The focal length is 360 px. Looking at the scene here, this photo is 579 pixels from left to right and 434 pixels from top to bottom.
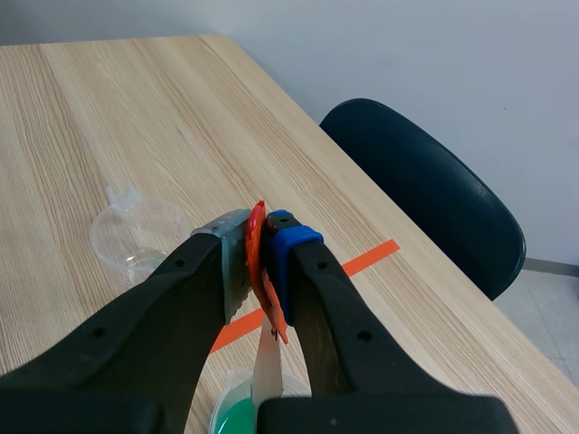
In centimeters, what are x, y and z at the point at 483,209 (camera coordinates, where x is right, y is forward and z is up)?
(29.6, 55.4, 0.9)

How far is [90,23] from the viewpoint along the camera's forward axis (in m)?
0.81

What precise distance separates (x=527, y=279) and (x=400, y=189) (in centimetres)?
129.6

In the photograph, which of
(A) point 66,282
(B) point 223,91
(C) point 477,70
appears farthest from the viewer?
(C) point 477,70

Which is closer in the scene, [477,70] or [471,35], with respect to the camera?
[471,35]

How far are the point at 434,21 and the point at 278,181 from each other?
0.58 metres

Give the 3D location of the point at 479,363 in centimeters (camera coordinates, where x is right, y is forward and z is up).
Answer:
(23.4, 44.6, -18.9)

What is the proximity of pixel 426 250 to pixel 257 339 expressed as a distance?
0.30m

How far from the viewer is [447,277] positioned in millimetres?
524

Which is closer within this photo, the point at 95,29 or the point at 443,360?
the point at 443,360

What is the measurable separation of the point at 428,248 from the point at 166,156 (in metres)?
0.43

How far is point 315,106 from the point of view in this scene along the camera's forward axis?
3.211 feet

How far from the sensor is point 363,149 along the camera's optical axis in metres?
0.67

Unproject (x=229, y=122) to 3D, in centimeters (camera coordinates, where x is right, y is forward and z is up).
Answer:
(-11.8, 63.6, 16.6)

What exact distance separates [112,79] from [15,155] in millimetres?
233

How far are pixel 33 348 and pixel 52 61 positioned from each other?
531mm

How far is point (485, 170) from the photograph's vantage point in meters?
1.15

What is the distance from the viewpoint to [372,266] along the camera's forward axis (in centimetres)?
50.6

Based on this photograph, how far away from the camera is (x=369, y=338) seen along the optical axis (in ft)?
0.22

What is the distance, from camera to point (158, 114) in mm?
604

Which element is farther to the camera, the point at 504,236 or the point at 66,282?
the point at 504,236

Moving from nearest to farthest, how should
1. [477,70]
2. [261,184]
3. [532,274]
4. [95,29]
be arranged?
[261,184] → [95,29] → [477,70] → [532,274]

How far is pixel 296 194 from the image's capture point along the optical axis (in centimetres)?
56.0
